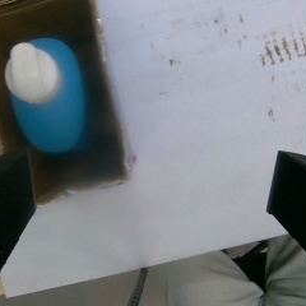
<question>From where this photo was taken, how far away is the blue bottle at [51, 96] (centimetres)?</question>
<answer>~17.2 centimetres</answer>
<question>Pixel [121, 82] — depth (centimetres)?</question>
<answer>~35.5 centimetres</answer>
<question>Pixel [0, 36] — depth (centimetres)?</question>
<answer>~22.9 centimetres</answer>
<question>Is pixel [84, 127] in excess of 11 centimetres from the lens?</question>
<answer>Yes</answer>
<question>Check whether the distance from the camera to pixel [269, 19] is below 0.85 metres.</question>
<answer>Yes</answer>
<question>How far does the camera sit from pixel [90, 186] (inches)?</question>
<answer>~7.9 inches</answer>
